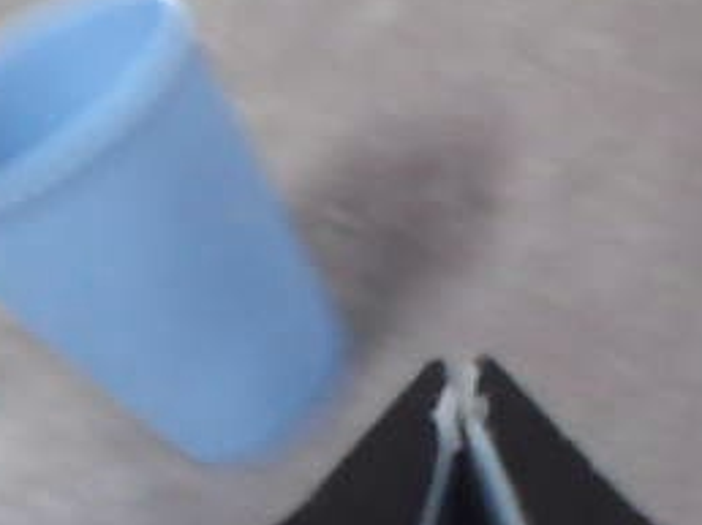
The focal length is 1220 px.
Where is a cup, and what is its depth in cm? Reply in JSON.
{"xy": [74, 170], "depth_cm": 25.9}
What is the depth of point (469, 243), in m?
0.356
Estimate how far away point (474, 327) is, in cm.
32.9
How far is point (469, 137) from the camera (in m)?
0.398
